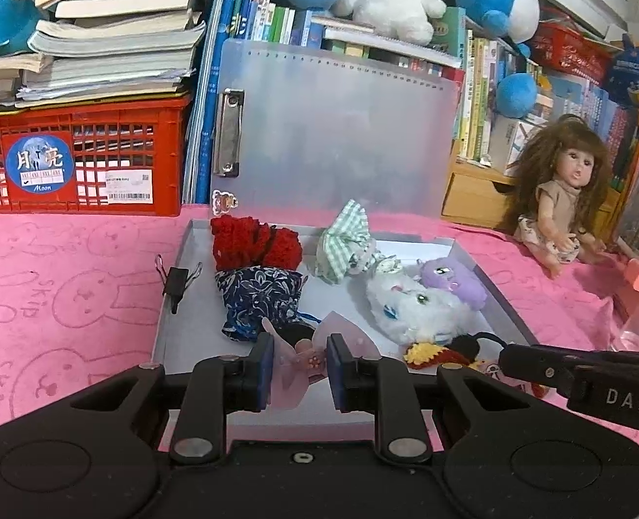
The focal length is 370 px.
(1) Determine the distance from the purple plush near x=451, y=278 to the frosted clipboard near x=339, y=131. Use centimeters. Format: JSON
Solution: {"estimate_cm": 22.8}
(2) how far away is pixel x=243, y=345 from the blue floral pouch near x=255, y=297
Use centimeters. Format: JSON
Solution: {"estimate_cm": 3.8}
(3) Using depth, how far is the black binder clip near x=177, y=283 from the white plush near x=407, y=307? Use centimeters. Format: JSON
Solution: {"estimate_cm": 17.8}
